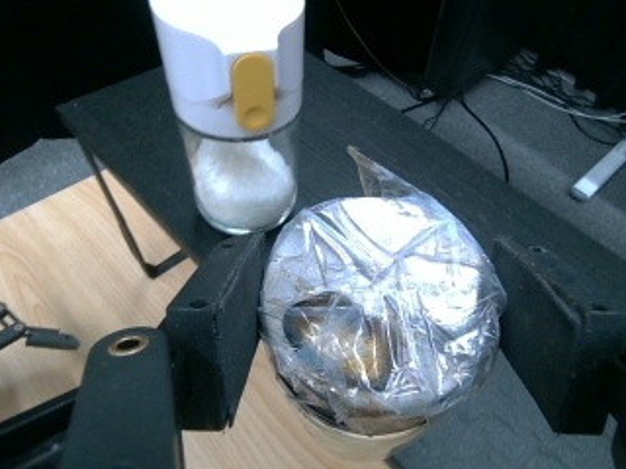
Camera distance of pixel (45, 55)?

1067 mm

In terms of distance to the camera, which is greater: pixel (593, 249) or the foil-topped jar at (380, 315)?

pixel (593, 249)

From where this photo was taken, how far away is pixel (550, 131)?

1650 mm

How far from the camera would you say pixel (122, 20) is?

1122 mm

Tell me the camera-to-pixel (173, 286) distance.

479 mm

